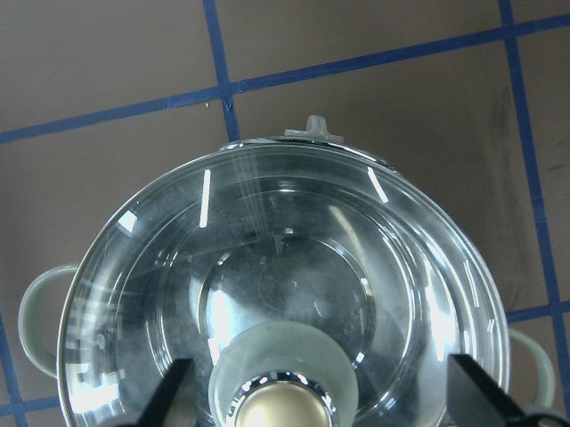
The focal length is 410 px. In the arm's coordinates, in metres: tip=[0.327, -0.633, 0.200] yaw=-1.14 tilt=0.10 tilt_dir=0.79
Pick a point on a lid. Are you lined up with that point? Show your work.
Lid: pixel (265, 230)
Going straight down, the gripper lands at: (316, 344)
Offset right in the image ≈ -0.032 m
Offset up in the image ≈ 0.048 m
Image right, in the arm's axes = (cos(yaw), sin(yaw)) = (cos(-1.14), sin(-1.14)) = (0.418, -0.909)
Image up, in the arm's axes = (-sin(yaw), cos(yaw)) = (0.909, 0.418)
Move = offset right × image right + offset up × image up = -0.032 × (0.418, -0.909) + 0.048 × (0.909, 0.418) = (0.030, 0.049) m
Target = tip + move = (0.327, -0.633) + (0.030, 0.049) = (0.357, -0.584) m
Length of the move = √(0.030² + 0.049²) = 0.057 m
Lined up (within 0.02 m)? 0.057 ≥ 0.02, so no
